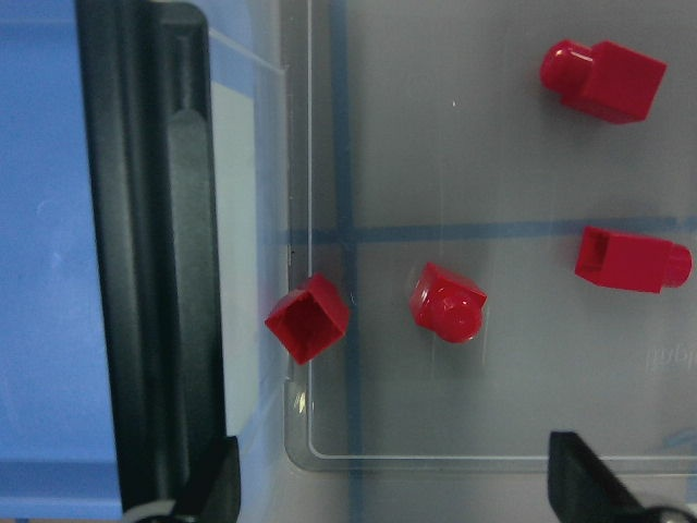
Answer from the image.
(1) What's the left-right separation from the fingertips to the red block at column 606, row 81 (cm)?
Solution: Roughly 12.0 centimetres right.
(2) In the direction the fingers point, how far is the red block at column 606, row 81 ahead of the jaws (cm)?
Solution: Roughly 12.2 centimetres.
